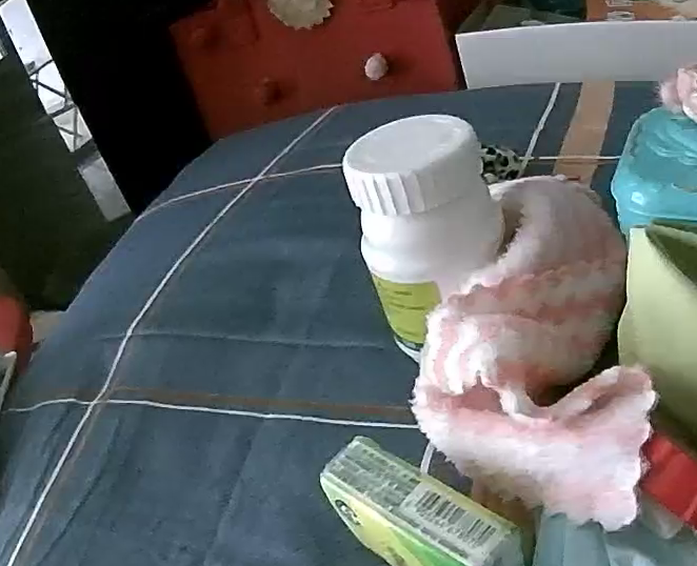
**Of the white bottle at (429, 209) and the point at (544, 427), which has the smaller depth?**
The point at (544, 427)

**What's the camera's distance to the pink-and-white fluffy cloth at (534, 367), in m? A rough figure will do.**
0.20 meters

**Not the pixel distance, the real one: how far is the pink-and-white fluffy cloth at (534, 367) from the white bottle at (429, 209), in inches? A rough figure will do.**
3 inches

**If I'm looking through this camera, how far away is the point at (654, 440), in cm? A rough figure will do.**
16 centimeters

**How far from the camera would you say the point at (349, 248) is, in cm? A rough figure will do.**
38 centimeters

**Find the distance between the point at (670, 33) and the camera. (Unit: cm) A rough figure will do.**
48 centimeters

